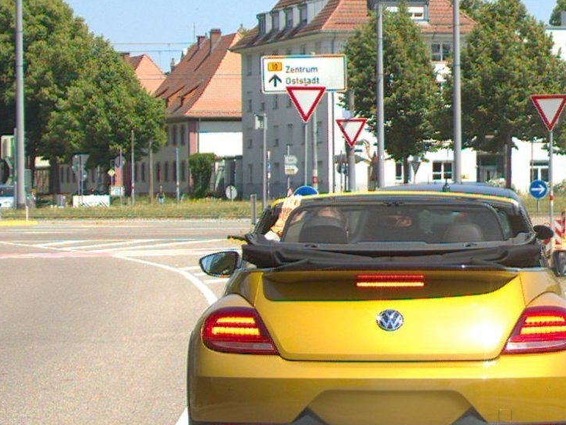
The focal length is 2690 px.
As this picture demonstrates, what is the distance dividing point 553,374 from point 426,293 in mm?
648

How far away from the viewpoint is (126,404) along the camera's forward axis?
721 inches

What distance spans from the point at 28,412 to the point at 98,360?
4895mm

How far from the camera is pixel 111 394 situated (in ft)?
62.8

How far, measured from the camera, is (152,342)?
24.7m

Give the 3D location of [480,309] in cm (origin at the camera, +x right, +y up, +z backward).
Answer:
(83, -40, -1119)

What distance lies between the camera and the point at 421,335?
10995 millimetres

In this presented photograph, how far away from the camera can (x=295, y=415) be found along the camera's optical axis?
10.9 metres

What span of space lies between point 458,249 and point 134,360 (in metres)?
10.4

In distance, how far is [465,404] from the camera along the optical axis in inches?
430

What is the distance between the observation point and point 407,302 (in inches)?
440

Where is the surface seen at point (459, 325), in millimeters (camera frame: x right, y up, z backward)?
(732, -465, -11111)

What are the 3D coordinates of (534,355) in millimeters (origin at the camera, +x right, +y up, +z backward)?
(1043, -590, -11135)

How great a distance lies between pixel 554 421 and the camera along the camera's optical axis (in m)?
11.0

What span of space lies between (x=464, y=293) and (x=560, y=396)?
606 mm

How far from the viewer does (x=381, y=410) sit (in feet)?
35.7
